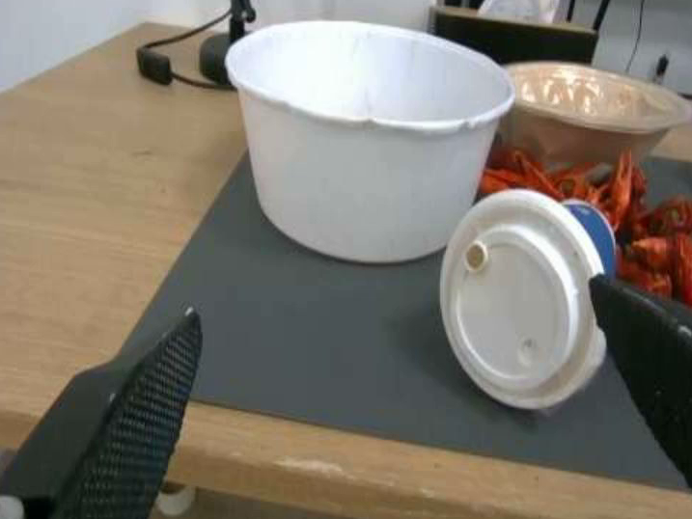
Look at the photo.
3D distance between the spot at pixel (436, 173) and the spot at pixel (512, 97) (inches): 3.0
est. distance the spot at pixel (500, 285) to the spot at pixel (300, 440) (inches): 4.6
closer to viewer the spot at pixel (213, 190) vs the spot at pixel (270, 315): spot at pixel (270, 315)
more distant of the spot at pixel (500, 285) / the spot at pixel (512, 97): spot at pixel (512, 97)
farther target (the spot at pixel (300, 440), the spot at pixel (682, 329)): spot at pixel (300, 440)
lens-to-spot at pixel (436, 173) distance (inches): 12.3
the spot at pixel (682, 329) → the spot at pixel (270, 315) length (inches): 9.4
